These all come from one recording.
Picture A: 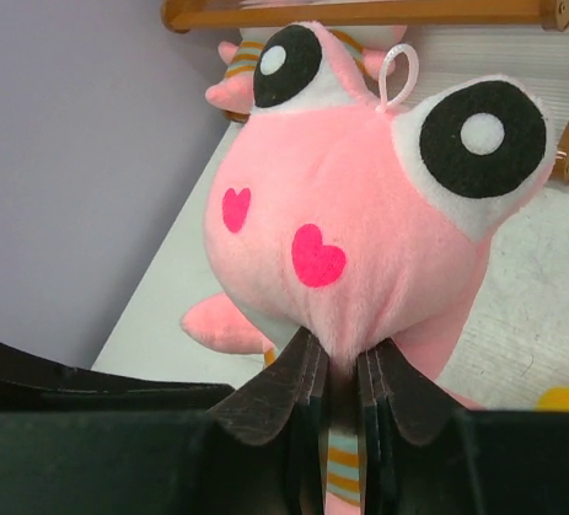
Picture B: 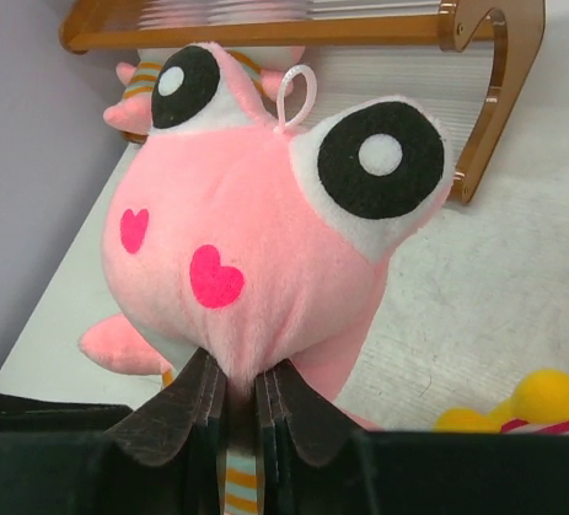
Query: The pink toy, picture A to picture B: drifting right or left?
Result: left
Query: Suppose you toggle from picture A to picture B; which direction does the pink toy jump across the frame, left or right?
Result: left
